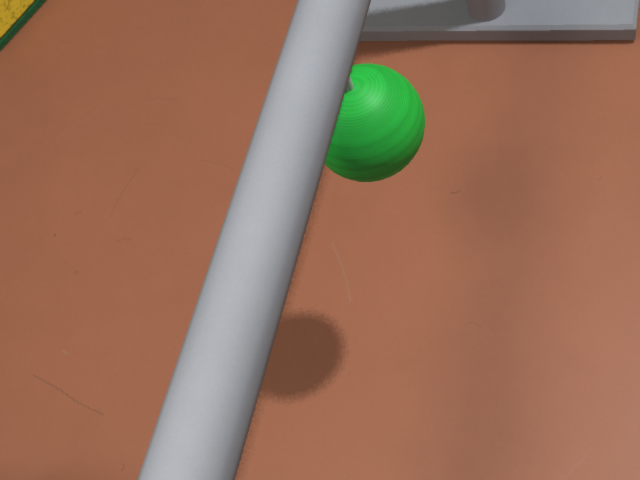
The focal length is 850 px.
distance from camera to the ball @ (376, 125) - 27 cm
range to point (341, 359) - 41 cm
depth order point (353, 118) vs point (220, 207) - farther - Point (220, 207)
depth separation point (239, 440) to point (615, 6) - 26 cm
